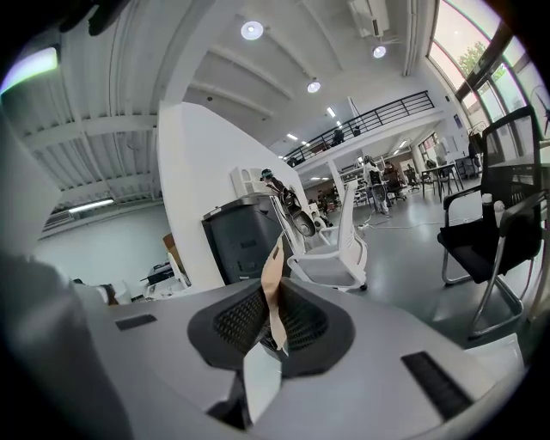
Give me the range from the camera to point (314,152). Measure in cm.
approximately 544.3 centimetres
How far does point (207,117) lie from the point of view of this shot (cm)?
approximately 213.7 centimetres
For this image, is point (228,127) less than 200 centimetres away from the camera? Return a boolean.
false
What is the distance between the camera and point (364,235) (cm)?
approximately 196.6 centimetres
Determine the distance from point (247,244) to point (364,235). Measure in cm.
approximately 203.3 centimetres
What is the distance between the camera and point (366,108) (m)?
approximately 3.520 metres
